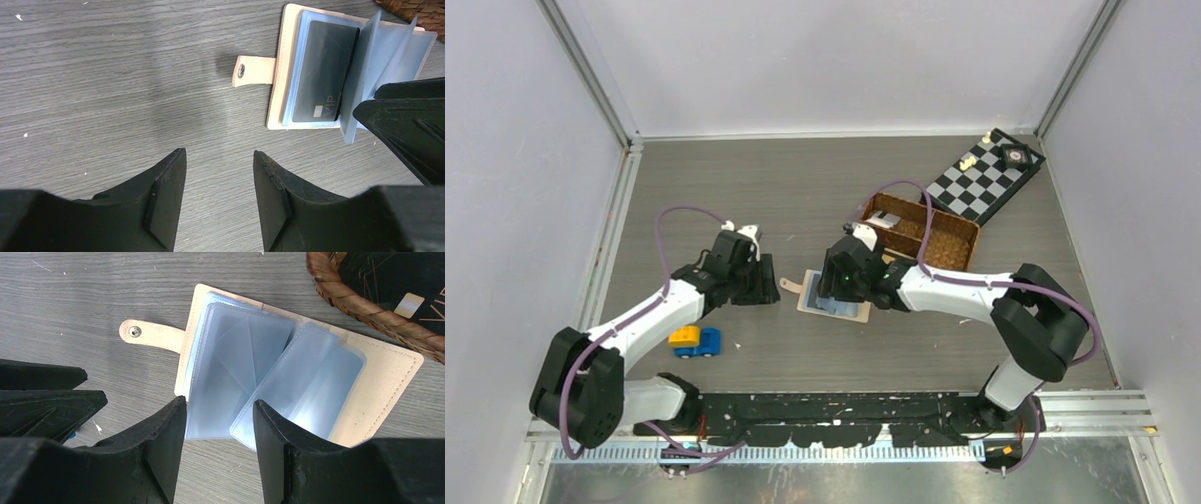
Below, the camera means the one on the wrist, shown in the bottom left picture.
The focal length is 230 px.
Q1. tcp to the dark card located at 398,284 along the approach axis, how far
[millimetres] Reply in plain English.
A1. Counting only the direction the gripper points, the dark card located at 398,284 is ahead of the jaw tips by 32 millimetres.

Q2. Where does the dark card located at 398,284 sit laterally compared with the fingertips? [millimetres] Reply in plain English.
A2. Taken left-right from the claw, the dark card located at 398,284 is located 95 millimetres to the right.

